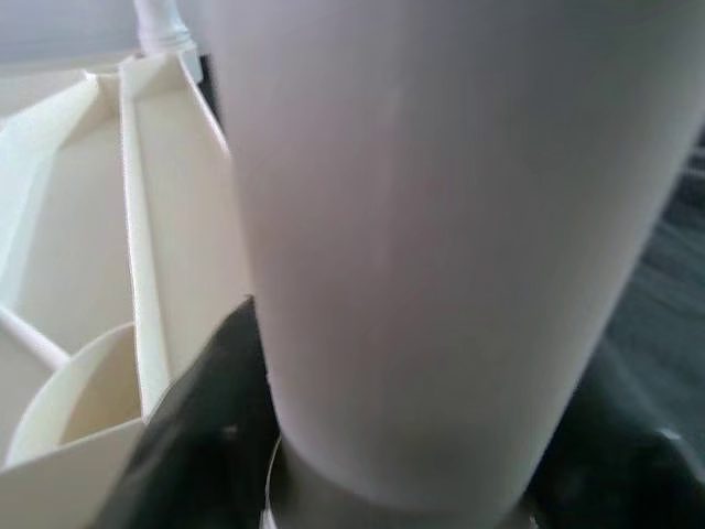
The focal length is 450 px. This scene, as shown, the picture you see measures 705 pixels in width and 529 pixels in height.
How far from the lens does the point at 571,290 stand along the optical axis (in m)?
0.05

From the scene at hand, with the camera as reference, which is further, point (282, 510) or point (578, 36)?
point (282, 510)

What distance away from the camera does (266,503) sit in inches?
2.46

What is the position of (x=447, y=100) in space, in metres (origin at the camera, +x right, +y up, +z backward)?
(0.009, 0.015, -0.043)

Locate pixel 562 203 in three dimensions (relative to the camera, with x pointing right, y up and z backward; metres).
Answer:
(0.022, 0.006, -0.047)

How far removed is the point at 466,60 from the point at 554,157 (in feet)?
0.04

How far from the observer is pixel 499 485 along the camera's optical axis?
0.186 ft

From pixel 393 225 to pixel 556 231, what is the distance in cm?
1.8

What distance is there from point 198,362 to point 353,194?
0.111 ft

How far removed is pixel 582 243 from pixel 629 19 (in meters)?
0.02

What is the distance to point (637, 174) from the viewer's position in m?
0.05

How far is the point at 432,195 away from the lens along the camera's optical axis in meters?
0.05

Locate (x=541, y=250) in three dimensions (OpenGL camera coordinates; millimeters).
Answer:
(21, 1, -50)

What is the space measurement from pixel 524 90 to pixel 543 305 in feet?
0.08

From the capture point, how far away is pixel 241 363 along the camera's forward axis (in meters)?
0.06

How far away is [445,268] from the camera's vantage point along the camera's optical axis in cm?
5.1

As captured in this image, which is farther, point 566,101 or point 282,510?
point 282,510

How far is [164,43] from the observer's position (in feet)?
1.32

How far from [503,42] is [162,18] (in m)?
0.45

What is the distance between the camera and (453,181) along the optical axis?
1.81 inches
